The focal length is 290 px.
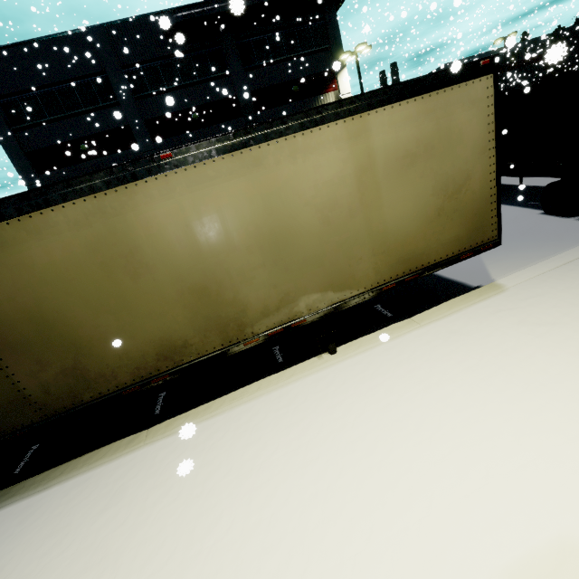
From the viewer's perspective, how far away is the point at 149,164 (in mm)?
3459

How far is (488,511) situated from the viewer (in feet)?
8.28

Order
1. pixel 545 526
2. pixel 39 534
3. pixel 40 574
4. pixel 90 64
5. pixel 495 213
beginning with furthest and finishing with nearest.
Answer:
pixel 90 64 > pixel 495 213 > pixel 39 534 > pixel 40 574 > pixel 545 526

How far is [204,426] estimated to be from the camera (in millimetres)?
4477

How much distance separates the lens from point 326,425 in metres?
3.83

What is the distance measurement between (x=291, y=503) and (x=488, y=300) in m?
4.72

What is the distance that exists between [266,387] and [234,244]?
2.43m

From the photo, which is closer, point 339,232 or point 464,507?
point 464,507

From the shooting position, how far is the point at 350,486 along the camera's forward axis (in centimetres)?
305

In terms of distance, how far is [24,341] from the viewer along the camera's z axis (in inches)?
144

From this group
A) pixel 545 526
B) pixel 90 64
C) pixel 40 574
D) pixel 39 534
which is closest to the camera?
pixel 545 526

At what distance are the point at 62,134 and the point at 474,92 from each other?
2508 centimetres

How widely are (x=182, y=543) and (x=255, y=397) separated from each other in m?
2.00

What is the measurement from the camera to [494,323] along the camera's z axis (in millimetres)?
4684

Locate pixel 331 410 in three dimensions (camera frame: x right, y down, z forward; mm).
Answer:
(588, 1688, 4047)

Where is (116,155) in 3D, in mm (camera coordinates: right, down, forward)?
(-12464, -9666, 20828)

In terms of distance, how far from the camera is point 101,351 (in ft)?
12.9

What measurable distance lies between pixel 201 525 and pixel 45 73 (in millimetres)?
26938

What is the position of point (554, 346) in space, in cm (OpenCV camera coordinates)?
(357, 78, 391)

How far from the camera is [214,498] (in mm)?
3354

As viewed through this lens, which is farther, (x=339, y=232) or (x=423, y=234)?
(x=423, y=234)

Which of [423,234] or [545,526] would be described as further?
[423,234]

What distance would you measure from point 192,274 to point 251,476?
263 centimetres
